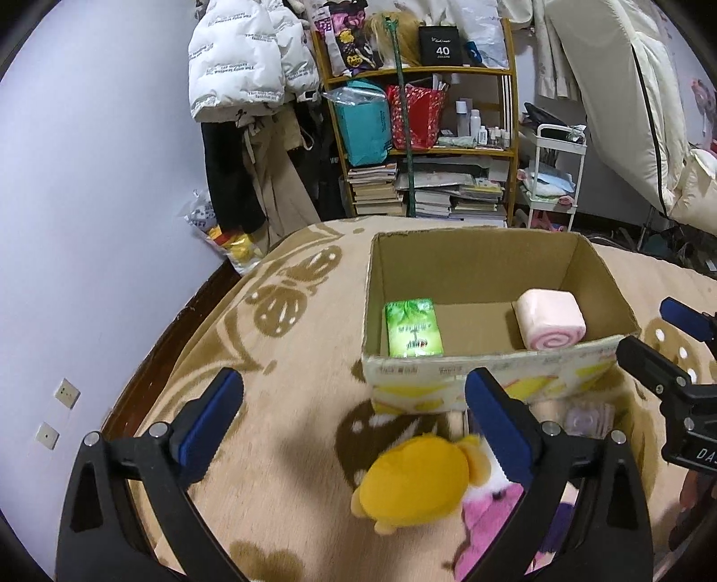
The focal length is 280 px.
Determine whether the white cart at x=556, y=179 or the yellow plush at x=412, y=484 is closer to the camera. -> The yellow plush.
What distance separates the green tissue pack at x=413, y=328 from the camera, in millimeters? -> It's roughly 272 mm from the lens.
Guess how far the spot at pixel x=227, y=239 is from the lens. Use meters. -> Somewhere near 1.034 m.
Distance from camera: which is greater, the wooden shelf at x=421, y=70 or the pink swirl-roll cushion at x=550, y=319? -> The wooden shelf is further.
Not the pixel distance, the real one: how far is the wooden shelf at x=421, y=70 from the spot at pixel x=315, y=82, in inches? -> About 14.5 in.
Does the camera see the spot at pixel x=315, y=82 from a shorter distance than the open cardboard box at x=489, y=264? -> Nope.
